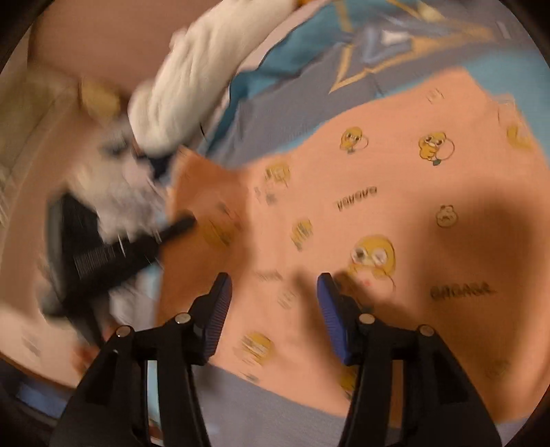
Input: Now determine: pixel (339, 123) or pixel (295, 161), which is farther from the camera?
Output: pixel (295, 161)
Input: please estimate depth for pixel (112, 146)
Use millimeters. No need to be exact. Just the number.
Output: 934
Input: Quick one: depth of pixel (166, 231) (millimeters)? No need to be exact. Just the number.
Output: 169
